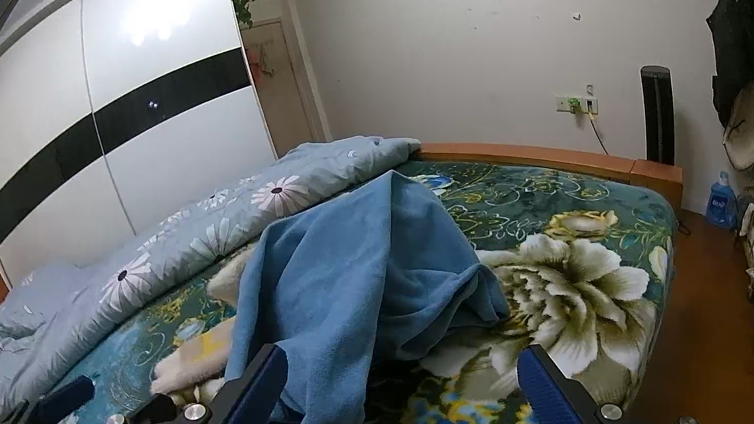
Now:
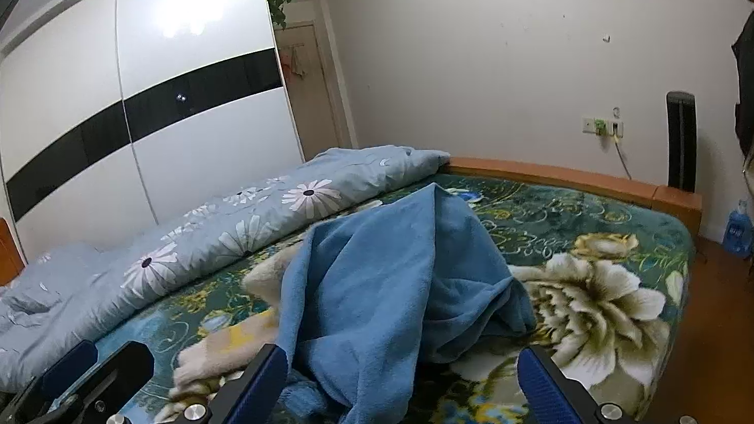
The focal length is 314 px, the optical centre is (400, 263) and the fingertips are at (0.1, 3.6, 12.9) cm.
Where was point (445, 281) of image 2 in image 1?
[406, 273]
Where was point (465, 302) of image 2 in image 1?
[428, 294]
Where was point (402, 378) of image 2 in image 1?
[351, 384]
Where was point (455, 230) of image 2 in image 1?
[415, 219]
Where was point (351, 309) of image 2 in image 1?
[305, 310]
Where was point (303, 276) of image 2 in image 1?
[256, 280]
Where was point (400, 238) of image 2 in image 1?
[353, 232]
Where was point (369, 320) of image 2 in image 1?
[322, 322]
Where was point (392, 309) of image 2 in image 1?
[343, 309]
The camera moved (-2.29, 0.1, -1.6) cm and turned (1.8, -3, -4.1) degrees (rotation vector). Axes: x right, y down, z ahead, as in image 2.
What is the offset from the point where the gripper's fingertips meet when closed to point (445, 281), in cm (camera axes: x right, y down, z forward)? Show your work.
In image 1: (406, 273)
Lens distortion: small
With the camera's turn undone = (406, 273) rotated by (-1.8, 3, 4.1) degrees = (421, 284)
Shift in x = 421 - 445 = -24 px
Pixels from centre = 421 - 400 = 21 px
Depth = (focal length × move right - pixels from centre × move ahead) / shift = (314 × (-2.29) - 21 × (-1.6)) / (-24) = (-719.06 - (-33.6)) / (-24) = -685.46 / (-24) = 28.6 cm
Right of the camera = (x - centre x) × depth / focal length = (445 - 400) × 28.6 / 314 = 4.1 cm
Down from the camera = (y - centre y) × depth / focal length = (281 - 263) × 28.6 / 314 = 1.6 cm
Offset = (right, down, depth) - fingertips = (4.1, 1.6, 28.6) - (0.1, 3.6, 12.9) = (4.0, -2.0, 15.7) cm
Would the fingertips close on that exact spot? no
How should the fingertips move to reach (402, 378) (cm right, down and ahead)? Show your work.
In image 1: (351, 384)
Lens distortion: small
With the camera's turn undone = (351, 384) rotated by (-1.8, 3, 4.1) degrees = (358, 391)
Shift in x = 358 - 402 = -44 px
Pixels from centre = 358 - 400 = -42 px
Depth = (focal length × move right - pixels from centre × move ahead) / shift = (314 × (-2.29) - (-42) × (-1.6)) / (-44) = (-719.06 - 67.2) / (-44) = -786.26 / (-44) = 17.9 cm
Right of the camera ≈ 0.1 cm
Down from the camera ≈ 6.9 cm
Offset = (right, down, depth) - fingertips = (0.1, 6.9, 17.9) - (0.1, 3.6, 12.9) = (0.0, 3.3, 5.0) cm
Would the fingertips close on that exact spot? no
